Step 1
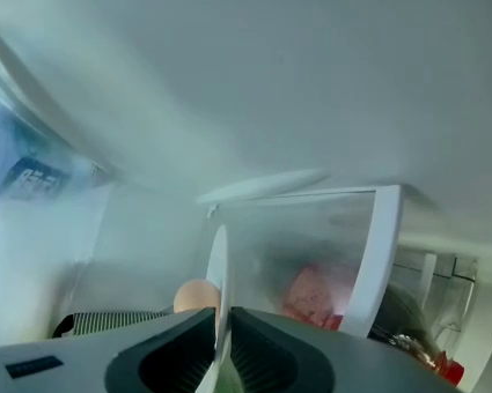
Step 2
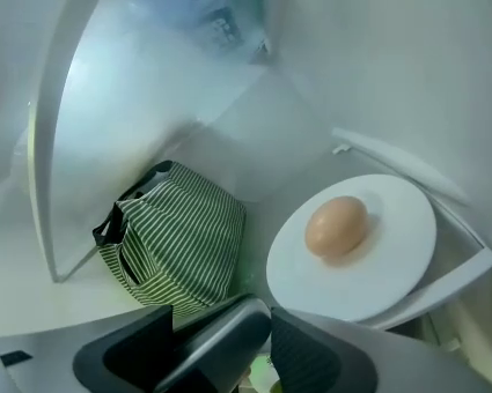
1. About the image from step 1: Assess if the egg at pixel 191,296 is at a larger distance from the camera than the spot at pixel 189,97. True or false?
True
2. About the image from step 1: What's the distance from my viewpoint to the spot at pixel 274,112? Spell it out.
Seven centimetres
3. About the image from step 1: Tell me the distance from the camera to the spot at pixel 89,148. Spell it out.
Fourteen centimetres
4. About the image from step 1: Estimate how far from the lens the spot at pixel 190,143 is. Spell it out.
Eleven centimetres
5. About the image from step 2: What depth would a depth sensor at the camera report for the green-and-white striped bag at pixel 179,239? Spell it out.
Nineteen centimetres
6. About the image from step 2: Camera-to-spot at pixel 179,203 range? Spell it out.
Twenty-three centimetres
